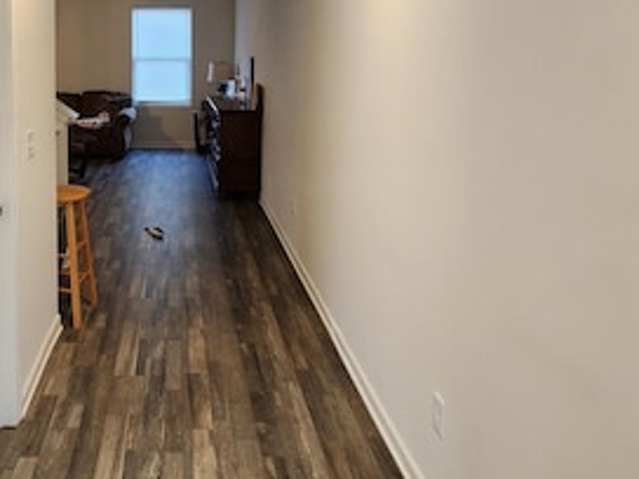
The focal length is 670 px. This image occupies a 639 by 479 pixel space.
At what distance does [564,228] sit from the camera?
1.63 metres

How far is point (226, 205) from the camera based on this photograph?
21.3ft

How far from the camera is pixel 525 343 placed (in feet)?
6.07

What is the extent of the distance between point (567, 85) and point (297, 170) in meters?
3.29

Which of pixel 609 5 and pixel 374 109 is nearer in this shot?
pixel 609 5

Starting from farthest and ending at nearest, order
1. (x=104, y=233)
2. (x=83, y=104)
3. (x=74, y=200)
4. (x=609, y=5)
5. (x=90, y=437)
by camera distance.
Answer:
(x=83, y=104), (x=104, y=233), (x=74, y=200), (x=90, y=437), (x=609, y=5)

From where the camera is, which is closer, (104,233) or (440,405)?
(440,405)

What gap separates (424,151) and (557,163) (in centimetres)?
80

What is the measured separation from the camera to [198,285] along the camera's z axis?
443cm

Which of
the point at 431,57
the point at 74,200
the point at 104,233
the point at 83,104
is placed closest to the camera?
the point at 431,57

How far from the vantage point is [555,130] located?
163 cm

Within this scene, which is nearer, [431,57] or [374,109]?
[431,57]

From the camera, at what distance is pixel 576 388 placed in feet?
5.38

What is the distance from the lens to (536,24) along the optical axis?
1.66 meters

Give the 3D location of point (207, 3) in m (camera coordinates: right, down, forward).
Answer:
(-1.57, -3.36, 9.14)

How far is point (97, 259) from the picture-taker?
476 cm

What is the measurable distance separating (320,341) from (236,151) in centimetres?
313

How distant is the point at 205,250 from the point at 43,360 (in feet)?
6.77

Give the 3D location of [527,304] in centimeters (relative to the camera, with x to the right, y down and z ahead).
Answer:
(48, 14, 182)

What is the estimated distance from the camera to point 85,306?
393cm

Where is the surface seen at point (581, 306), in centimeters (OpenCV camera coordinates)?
(52, 12, 159)

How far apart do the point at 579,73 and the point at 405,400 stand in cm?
156

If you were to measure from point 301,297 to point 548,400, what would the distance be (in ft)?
8.91
